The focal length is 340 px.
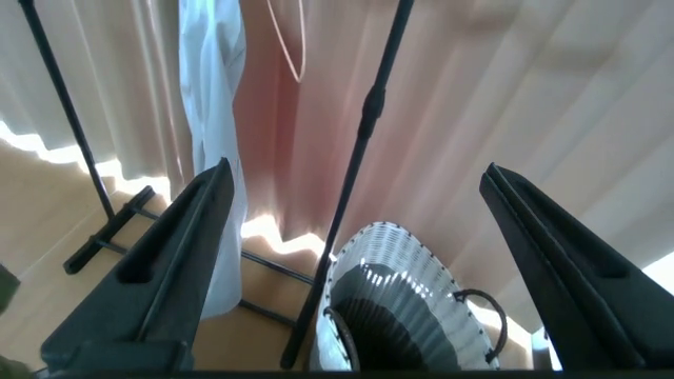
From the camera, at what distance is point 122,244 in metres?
1.160

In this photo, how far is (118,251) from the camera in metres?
1.131

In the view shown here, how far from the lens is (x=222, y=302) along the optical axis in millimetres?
837
